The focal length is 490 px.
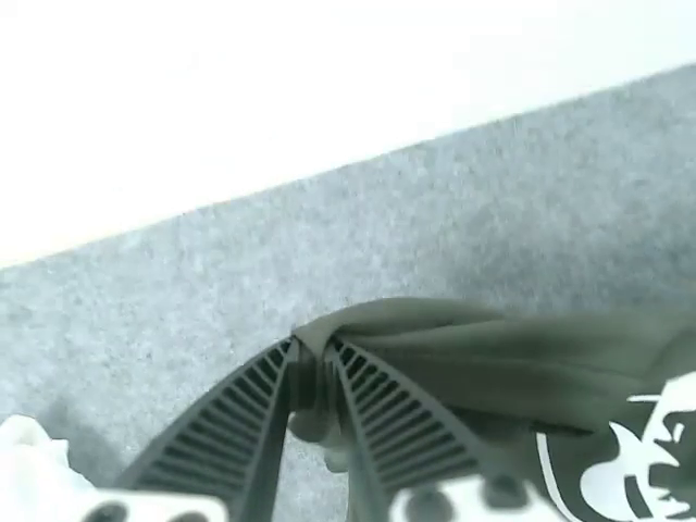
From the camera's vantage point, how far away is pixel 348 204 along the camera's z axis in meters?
0.420

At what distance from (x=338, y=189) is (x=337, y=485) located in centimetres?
23.5

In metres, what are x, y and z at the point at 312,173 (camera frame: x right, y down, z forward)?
(-0.031, -0.080, 0.443)

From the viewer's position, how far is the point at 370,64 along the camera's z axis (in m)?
0.388

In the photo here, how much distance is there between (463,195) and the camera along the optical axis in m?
0.402

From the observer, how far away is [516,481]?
0.078 meters

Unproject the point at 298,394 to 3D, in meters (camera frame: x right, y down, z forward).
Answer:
(-0.012, 0.032, 0.120)

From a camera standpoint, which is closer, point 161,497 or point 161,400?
point 161,497

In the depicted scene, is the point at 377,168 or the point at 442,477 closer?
the point at 442,477

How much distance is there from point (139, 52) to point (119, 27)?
0.021 meters

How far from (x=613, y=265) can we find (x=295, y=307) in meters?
0.237

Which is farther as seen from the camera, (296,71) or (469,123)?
(469,123)

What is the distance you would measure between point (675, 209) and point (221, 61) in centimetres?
35.4

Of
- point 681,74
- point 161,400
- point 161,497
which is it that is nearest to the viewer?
point 161,497

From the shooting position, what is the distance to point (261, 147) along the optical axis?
0.431 m

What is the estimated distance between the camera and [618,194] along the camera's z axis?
1.234ft

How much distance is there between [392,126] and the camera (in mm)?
430

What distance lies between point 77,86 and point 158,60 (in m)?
0.064

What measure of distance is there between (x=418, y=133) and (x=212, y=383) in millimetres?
269

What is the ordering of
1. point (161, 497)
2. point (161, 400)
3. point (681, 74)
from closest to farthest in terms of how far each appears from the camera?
point (161, 497) < point (161, 400) < point (681, 74)

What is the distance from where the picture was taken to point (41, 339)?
16.53 inches

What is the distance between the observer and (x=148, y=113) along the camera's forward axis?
0.392 metres

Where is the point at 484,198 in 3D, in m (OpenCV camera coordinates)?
(0.111, -0.052, 0.397)
